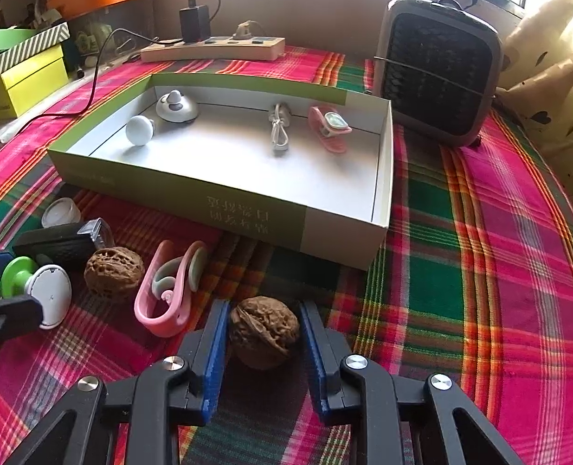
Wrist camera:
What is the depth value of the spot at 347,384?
About 7.4 cm from the camera.
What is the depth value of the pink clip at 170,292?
About 11.4 cm from the camera.
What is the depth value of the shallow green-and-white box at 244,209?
About 13.7 cm from the camera.
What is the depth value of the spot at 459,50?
About 17.0 cm from the camera.
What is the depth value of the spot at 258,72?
About 33.1 cm from the camera.
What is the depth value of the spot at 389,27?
About 19.4 cm from the camera.
